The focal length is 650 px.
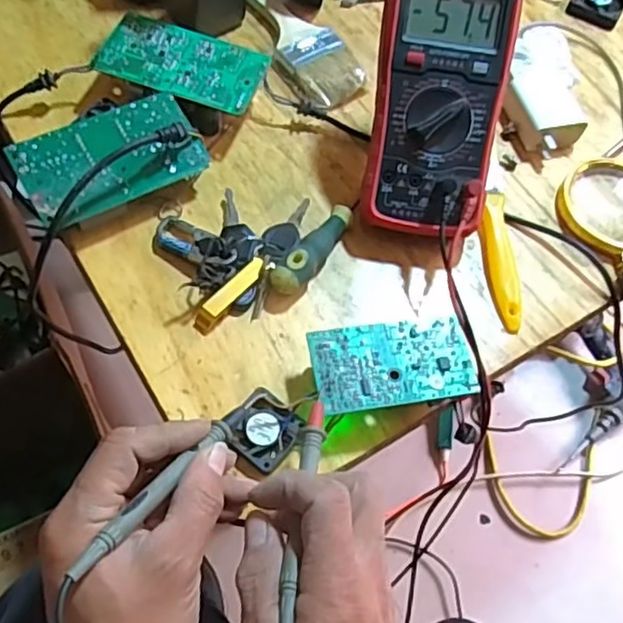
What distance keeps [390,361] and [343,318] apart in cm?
6.1

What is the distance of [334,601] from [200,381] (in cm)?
17.4

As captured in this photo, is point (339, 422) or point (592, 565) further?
point (592, 565)

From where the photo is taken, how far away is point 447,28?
44.4cm

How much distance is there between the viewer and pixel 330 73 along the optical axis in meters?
0.54

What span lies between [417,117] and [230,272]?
166 millimetres

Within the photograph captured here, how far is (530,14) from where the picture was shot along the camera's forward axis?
62.5 centimetres

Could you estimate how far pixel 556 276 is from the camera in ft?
1.59

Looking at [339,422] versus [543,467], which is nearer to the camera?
[339,422]

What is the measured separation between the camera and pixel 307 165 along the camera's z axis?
0.51 m

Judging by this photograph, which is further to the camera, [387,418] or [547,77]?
[547,77]

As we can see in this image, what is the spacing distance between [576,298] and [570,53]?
0.844 ft

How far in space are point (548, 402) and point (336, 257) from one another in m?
0.68

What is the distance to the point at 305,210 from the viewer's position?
0.49 metres

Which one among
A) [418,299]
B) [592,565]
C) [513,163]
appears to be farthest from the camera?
[592,565]

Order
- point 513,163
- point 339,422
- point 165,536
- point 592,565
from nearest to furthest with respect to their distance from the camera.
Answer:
point 165,536, point 339,422, point 513,163, point 592,565

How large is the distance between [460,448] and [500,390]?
0.12m

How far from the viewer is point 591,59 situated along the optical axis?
59.9 centimetres

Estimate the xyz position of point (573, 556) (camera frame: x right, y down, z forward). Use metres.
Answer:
(0.371, 0.347, 0.925)

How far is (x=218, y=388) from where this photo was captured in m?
0.42

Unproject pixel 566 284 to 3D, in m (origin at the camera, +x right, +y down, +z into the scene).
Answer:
(0.188, -0.020, 0.482)

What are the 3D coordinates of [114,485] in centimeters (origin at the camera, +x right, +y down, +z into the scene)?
(-9.2, 8.1, 30.4)

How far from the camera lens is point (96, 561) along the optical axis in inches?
11.19
